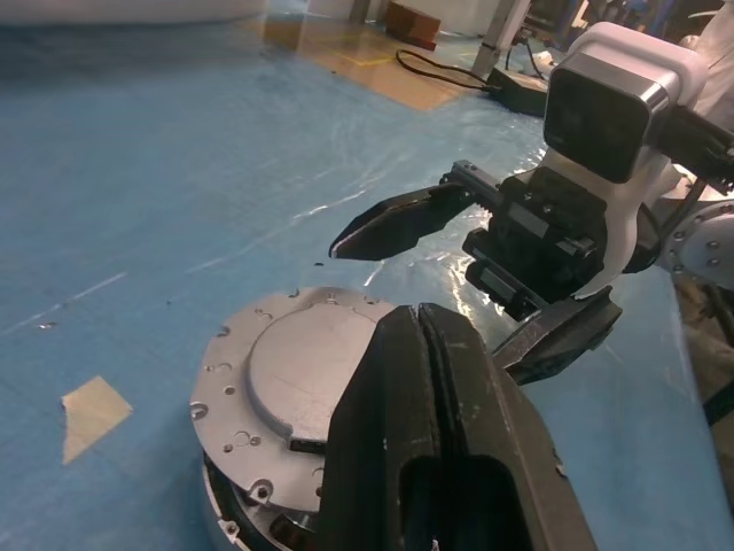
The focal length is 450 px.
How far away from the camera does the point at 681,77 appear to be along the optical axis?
0.505 ft

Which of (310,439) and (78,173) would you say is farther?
(78,173)

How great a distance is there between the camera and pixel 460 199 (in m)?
0.211

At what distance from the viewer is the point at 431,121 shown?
0.615 metres

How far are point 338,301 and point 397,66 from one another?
0.745 meters

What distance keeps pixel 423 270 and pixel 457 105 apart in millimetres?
492

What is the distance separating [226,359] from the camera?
160 mm

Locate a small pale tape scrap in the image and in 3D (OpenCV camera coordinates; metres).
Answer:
[93,406], at (-0.110, 0.051, 0.179)

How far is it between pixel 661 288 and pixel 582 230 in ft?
1.077

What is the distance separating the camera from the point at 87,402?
0.590 ft

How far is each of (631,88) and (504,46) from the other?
0.944m

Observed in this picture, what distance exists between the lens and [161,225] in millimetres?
279

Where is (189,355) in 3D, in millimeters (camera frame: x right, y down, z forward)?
(-83, 35, 212)

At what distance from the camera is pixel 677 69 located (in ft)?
0.502

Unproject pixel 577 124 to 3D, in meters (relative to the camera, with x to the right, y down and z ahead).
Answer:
(0.081, -0.060, 0.170)

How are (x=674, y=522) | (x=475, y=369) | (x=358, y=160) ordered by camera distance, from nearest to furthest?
(x=475, y=369) < (x=674, y=522) < (x=358, y=160)

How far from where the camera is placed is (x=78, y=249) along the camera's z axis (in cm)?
24.2

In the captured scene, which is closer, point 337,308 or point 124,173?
point 337,308
